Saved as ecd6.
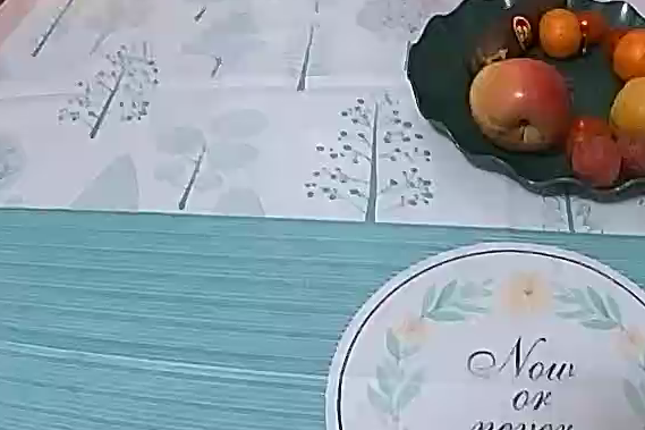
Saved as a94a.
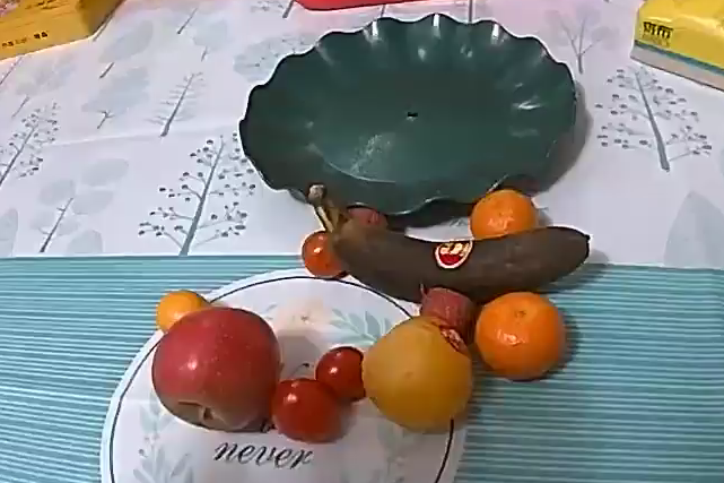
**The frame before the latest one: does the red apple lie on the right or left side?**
Right.

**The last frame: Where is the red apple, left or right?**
Left.

